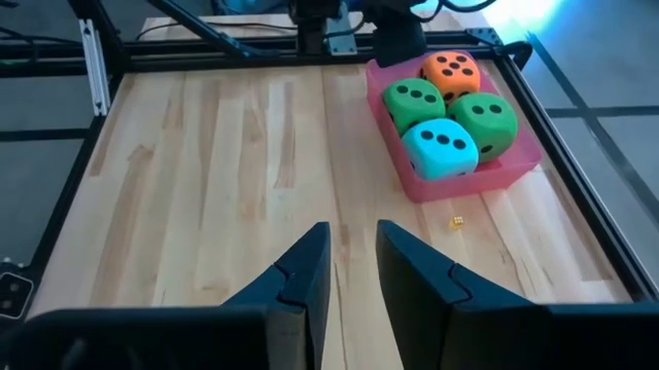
Does a band rising from the image's bottom edge touch the teal die near (440, 145) before it touches the orange die near (449, 70)? Answer: yes
With y measured downward from the top of the image, whose center has the higher y number, the orange die near (449, 70) or the teal die near (440, 145)? Answer: the teal die
To set a cup down right next to the teal die near (440, 145), which side of the image should it go on, right or left? Answer: right
To push the green die near (481, 111) off the nearer of the photo's left and right edges, which side of it do I poke, left or right? Answer: left
